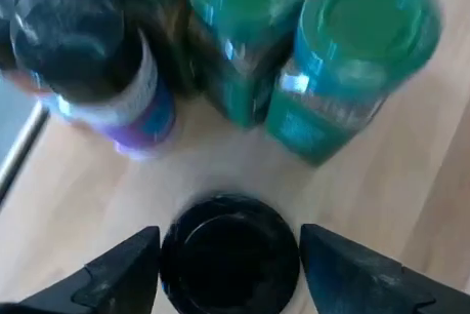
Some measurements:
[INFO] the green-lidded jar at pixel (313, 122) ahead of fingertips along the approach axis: 0.05 m.
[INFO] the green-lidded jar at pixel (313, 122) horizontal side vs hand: Right.
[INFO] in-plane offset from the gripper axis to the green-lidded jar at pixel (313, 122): Right by 0.04 m, up by 0.03 m.
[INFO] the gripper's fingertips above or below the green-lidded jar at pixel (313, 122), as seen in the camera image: Below.
